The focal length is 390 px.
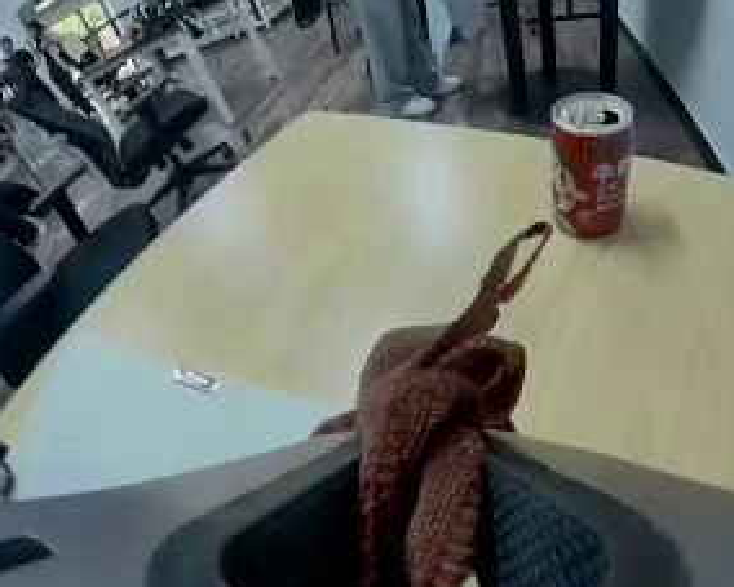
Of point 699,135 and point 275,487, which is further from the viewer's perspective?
point 699,135

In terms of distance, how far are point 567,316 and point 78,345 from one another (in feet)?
1.14

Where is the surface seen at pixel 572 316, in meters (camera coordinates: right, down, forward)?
(0.123, 0.017, 0.216)

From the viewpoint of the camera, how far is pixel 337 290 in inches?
11.73

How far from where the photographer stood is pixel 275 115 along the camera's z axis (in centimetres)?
243.0

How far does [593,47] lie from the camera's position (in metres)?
1.72

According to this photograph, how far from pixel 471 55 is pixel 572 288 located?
2416mm

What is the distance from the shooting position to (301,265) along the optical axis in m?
0.33

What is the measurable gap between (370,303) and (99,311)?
324 mm

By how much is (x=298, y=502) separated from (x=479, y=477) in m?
0.04

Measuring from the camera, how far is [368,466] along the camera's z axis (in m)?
0.09

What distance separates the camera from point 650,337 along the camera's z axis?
189 mm

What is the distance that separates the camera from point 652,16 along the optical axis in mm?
1241

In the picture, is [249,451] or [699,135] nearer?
[249,451]

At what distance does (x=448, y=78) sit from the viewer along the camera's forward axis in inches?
73.26

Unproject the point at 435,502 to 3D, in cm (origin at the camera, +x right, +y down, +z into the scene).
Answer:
(1.5, 4.9, 8.7)

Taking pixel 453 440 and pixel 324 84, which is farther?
pixel 324 84

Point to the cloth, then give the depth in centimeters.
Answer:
(427, 464), 9.0 centimeters
